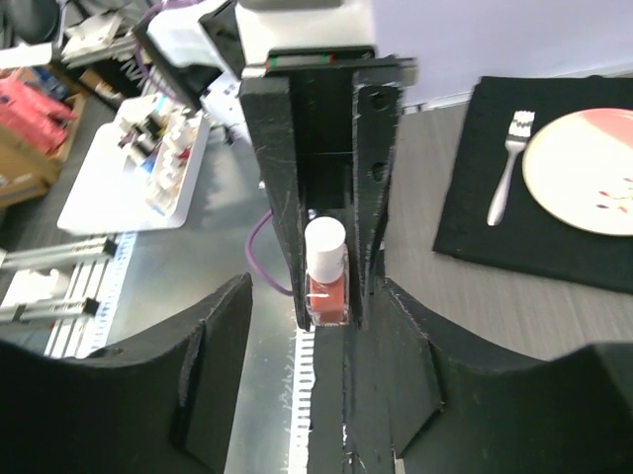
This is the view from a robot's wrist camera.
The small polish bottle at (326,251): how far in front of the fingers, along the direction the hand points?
It's 0.3 in.
